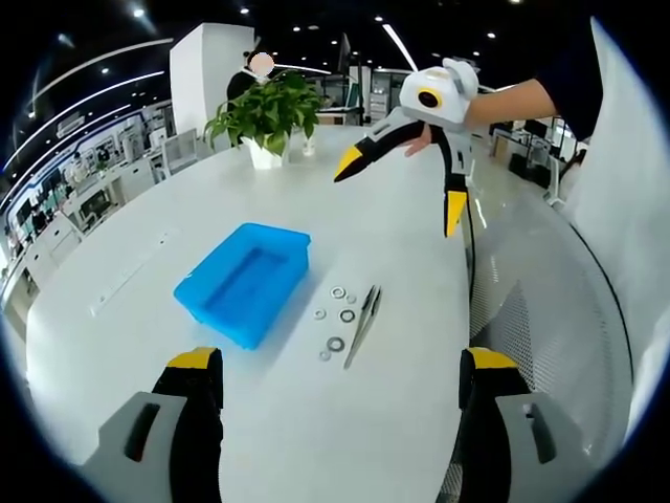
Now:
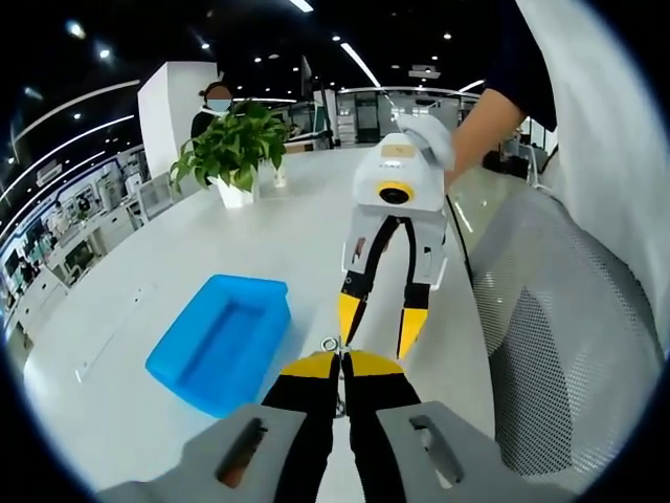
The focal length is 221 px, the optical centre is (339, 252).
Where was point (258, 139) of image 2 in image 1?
[294, 109]
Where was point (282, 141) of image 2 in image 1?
[314, 112]
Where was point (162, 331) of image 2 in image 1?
[187, 270]
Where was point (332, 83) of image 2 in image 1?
[369, 61]
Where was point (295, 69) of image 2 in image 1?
[334, 42]
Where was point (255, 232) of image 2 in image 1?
[282, 192]
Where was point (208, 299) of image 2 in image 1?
[237, 243]
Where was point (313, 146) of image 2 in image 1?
[343, 119]
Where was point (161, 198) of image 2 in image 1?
[185, 153]
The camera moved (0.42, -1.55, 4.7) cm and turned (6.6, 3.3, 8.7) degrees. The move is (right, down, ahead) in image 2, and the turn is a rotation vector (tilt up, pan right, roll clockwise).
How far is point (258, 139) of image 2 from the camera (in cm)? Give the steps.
Same point in image 1: (294, 109)
Lens distortion: too large to triangulate
Depth by eye ≈ 52.9 cm
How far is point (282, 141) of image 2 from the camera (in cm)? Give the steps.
Same point in image 1: (314, 112)
Lens distortion: too large to triangulate
Depth by eye ≈ 59.3 cm
